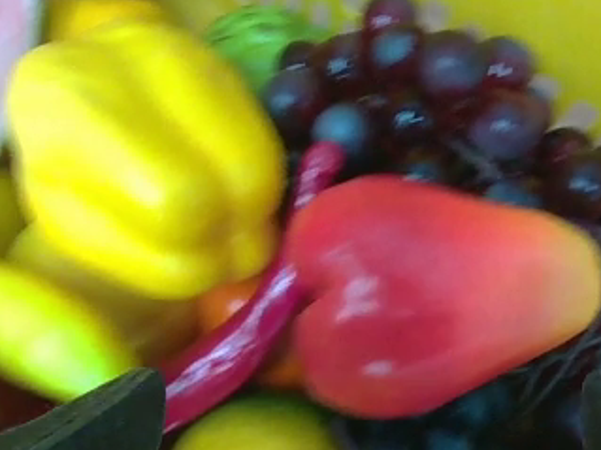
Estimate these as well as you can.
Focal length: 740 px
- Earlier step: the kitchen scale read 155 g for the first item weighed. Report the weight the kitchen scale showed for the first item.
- 155 g
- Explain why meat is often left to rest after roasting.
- Resting lets the juices settle back through the meat, so less is lost when it is sliced.
- What's the camera depth reading for the yellow pepper at (144, 149)?
- approx. 205 millimeters
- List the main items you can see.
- Yellow bell pepper, red chili, red pear-like fruit, dark grapes, other yellow and green pieces
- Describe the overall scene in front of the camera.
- A close-up, slightly blurry view shows a pile of brightly coloured, shiny fruits and vegetables that look like plastic toys. Yellow, red, green and dark purple pieces are packed together against a yellow surface with pale spots. Dark gripper tips poke in at the lower edges.
- At what distance from the camera does the red pear-like fruit at (436, 290) appear?
- approx. 173 millimeters
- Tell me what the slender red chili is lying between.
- The yellow bell pepper and the red pear-like fruit
